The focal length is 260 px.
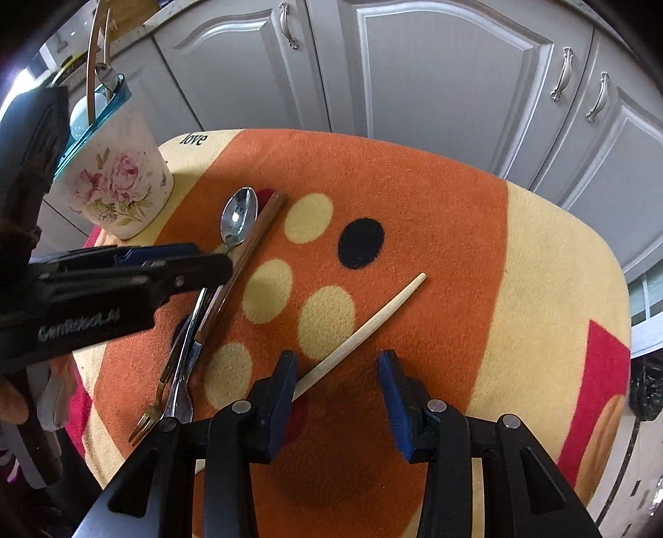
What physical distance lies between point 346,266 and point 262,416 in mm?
95

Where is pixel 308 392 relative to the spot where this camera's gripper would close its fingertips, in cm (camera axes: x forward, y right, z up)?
(-0.6, -1.4, -1.4)

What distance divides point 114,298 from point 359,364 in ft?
0.364

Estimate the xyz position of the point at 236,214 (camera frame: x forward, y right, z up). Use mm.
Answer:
(158, -66, 53)

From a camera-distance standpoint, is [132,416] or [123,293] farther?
[132,416]

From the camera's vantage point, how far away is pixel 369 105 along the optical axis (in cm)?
38.6

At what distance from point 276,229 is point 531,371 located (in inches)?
7.15

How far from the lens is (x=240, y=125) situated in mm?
553

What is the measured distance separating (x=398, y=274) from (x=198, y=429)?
0.122 meters

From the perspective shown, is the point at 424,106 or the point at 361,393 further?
the point at 424,106

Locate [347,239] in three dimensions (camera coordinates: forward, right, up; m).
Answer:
(0.152, 0.008, 0.033)

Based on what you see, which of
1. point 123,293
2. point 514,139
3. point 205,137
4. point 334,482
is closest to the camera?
point 123,293

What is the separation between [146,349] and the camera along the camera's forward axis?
144 mm

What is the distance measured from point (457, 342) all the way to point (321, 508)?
11.5 centimetres

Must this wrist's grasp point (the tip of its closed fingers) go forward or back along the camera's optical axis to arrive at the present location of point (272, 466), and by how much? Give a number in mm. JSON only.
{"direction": "back", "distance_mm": 19}

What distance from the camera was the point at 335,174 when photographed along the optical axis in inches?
6.87

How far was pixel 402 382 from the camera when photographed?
0.303 feet

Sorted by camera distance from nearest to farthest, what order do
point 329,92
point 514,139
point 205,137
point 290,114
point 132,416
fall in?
point 132,416, point 205,137, point 514,139, point 329,92, point 290,114

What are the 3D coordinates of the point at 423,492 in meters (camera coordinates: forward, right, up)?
(0.095, 0.046, -0.102)

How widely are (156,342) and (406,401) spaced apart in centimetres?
16.3

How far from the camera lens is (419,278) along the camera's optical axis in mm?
136

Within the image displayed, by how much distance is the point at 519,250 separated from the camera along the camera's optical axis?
0.440 feet

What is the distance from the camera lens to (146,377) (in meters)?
0.137

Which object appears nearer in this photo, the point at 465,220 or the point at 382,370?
the point at 382,370

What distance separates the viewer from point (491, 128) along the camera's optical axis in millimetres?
308

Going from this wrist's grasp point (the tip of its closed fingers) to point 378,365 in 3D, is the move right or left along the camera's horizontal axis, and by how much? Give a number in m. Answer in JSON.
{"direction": "right", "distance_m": 0.020}

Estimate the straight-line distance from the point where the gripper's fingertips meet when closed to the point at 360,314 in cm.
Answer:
2.9
